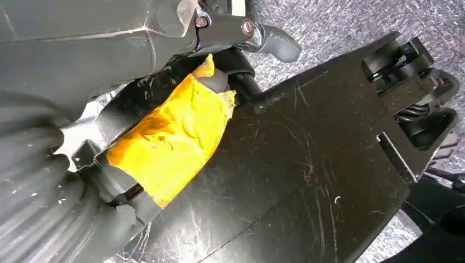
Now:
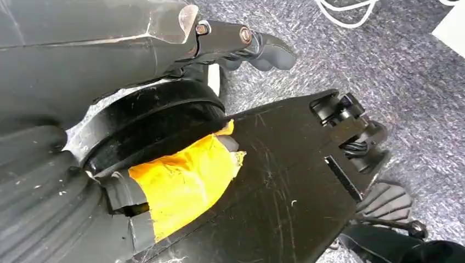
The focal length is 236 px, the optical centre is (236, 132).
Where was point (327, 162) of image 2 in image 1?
[378, 141]
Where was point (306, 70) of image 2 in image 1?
out of view
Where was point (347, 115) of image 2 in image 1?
[410, 73]
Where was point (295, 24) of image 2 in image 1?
out of view
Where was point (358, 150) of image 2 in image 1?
[416, 115]
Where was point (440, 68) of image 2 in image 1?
out of view
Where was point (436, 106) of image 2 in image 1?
out of view
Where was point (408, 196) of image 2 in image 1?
[455, 135]
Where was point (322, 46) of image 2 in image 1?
out of view
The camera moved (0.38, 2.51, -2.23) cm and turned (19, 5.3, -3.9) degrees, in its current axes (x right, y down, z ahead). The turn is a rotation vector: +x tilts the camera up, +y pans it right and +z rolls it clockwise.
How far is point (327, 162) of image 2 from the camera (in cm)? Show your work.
Match in image 1: (378, 141)
Lens distortion: small
Corrected for the turn = (378, 141) rotated by (-19, -5.3, 3.9) degrees = (355, 230)
Disparity in y = 230 − 162 = 68 px
Pixels from centre = 230 − 132 = 98 px
Depth = (focal length × move down − pixels from centre × move ahead) ÷ disparity = (236 × 2.51 − 98 × (-2.23)) ÷ 68 = (592.36 − (-218.54)) ÷ 68 = 810.9 ÷ 68 = 11.9 cm
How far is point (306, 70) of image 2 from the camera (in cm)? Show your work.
Match in image 1: out of view, so can't triangulate
Depth ≈ 30.9 cm
